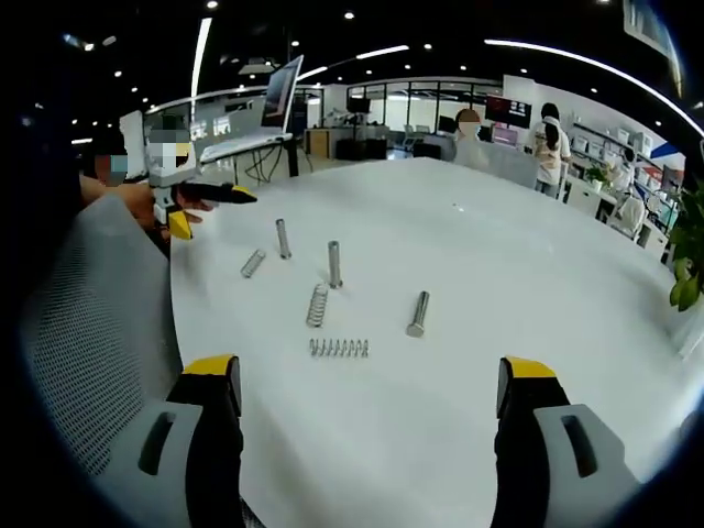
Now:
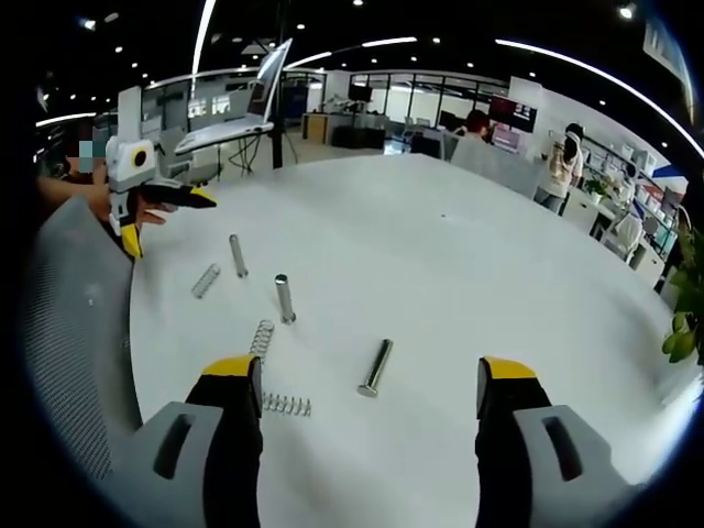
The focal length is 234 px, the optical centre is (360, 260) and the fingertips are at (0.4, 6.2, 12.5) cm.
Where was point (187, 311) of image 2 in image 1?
[236, 290]
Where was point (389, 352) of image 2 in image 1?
[427, 301]
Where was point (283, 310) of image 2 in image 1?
[332, 277]
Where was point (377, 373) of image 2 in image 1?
[421, 315]
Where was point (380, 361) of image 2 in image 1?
[421, 307]
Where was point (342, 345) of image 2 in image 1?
[387, 299]
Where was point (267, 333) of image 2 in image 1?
[322, 297]
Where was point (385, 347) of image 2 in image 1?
[424, 297]
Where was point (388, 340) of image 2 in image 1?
[426, 292]
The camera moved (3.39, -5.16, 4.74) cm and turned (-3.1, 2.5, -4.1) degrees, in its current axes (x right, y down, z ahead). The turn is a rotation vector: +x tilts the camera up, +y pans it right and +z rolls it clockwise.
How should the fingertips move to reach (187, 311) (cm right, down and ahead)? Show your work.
In image 1: (236, 290)
Lens distortion: too large to triangulate
Estimated depth ≈ 21.7 cm
Right of the camera ≈ -20.7 cm
Down from the camera ≈ 6.1 cm
From the fingertips = (right, down, depth) - fingertips = (-20.7, 6.1, 21.7) - (0.4, 6.2, 12.5) = (-21.1, -0.1, 9.2) cm
Between the fingers? no
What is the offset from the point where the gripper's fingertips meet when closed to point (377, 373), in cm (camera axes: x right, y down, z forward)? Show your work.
In image 1: (421, 315)
Lens distortion: too large to triangulate
Estimated depth ≈ 18.8 cm
Right of the camera ≈ 1.5 cm
Down from the camera ≈ 9.9 cm
From the fingertips = (right, down, depth) - fingertips = (1.5, 9.9, 18.8) - (0.4, 6.2, 12.5) = (1.1, 3.7, 6.3) cm
Between the fingers? no
